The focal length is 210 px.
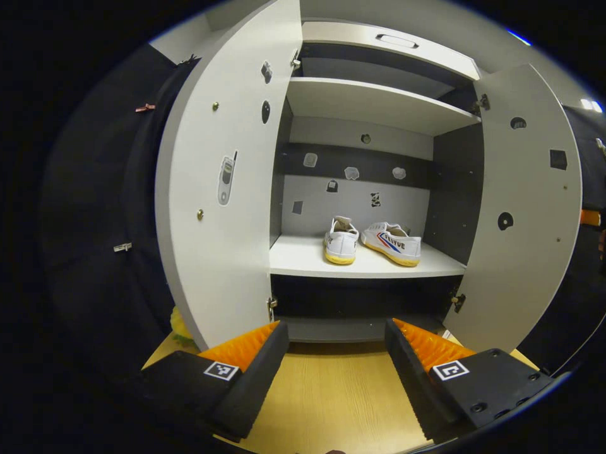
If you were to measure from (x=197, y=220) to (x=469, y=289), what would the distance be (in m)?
0.538

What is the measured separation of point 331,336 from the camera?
0.418 m

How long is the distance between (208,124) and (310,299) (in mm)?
579

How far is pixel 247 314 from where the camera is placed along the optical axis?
26.1cm

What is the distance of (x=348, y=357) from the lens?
45.6 cm

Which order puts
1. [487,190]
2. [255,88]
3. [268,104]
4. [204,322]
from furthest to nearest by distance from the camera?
[487,190], [268,104], [255,88], [204,322]

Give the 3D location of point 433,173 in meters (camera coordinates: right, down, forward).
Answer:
(0.434, -0.211, 0.557)

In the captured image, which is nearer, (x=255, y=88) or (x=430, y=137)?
(x=255, y=88)

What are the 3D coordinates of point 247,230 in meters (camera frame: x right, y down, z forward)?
(-0.073, 0.005, 0.257)

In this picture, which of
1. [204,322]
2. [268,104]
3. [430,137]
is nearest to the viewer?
[204,322]

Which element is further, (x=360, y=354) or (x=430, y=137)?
(x=430, y=137)

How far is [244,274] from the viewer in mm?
255

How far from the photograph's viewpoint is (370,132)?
1.846 ft

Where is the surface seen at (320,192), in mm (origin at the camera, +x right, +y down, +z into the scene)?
(54, -124, 618)

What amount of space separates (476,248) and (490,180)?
0.187 m

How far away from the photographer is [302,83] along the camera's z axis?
1.149 feet

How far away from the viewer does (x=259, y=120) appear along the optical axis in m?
0.228

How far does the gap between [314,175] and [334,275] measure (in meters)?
0.365

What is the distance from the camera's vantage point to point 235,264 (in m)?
0.225

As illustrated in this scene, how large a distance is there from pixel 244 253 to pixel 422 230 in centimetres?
62.4

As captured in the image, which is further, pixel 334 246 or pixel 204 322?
pixel 334 246

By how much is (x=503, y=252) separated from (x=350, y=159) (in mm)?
518

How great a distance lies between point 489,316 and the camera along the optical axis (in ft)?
0.802
